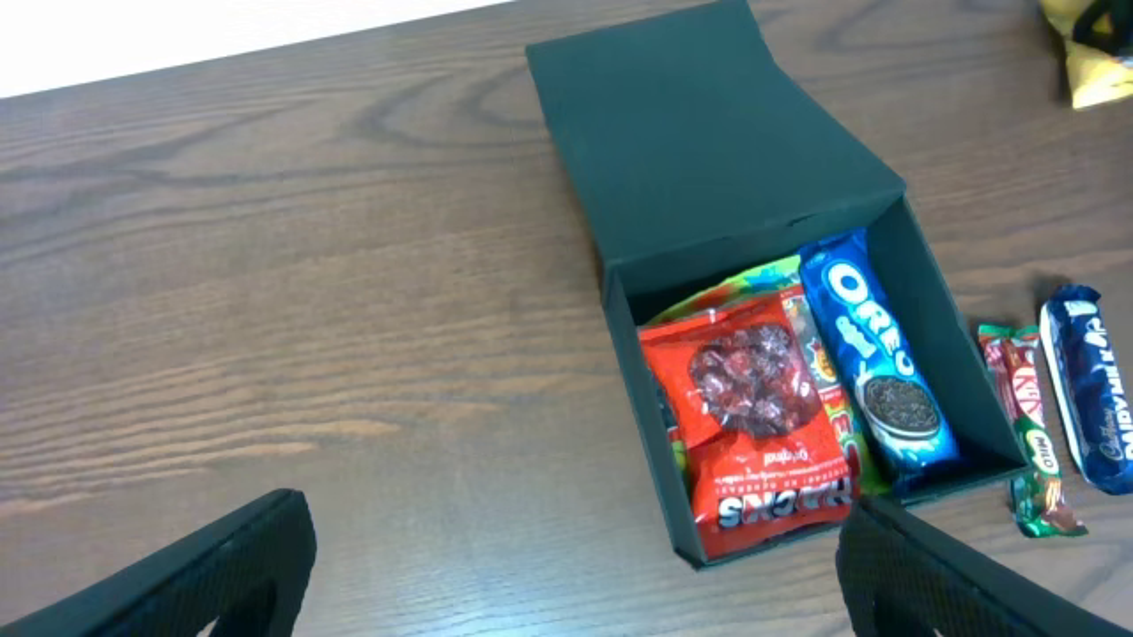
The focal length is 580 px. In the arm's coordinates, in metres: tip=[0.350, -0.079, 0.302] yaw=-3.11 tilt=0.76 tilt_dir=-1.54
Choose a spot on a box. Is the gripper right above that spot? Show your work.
Box: pixel (721, 176)
Going straight down, the gripper lands at: (569, 502)
Error right in the image ≈ 0.103 m
Error up in the image ≈ 0.215 m
Image right, in the arm's axes = (cos(yaw), sin(yaw)) = (cos(-3.11), sin(-3.11)) = (-1.000, -0.032)
Image up, in the arm's axes = (-sin(yaw), cos(yaw)) = (0.032, -1.000)
Move = error right × image right + error up × image up = 0.103 × (-1.000, -0.032) + 0.215 × (0.032, -1.000) = (-0.096, -0.218) m
New position = tip + move = (0.350, -0.079) + (-0.096, -0.218) = (0.254, -0.297) m
Distance to move = √((-0.096)² + (-0.218)²) = 0.238 m
Lined up (within 0.02 m)? 0.238 ≥ 0.02, so no
